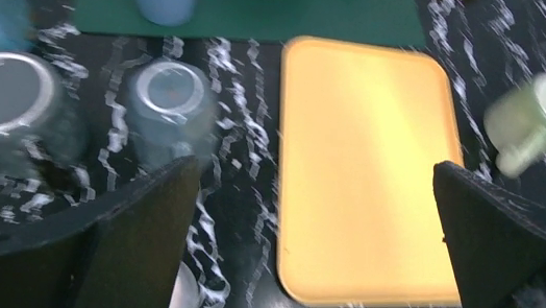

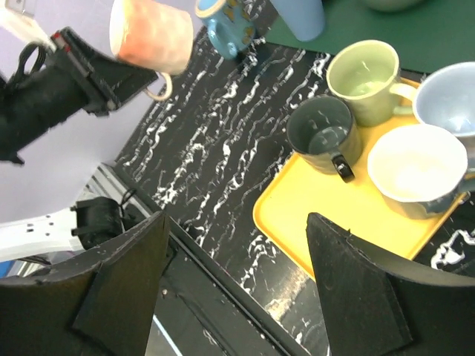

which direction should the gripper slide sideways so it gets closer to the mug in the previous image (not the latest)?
right

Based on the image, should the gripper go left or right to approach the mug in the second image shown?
right

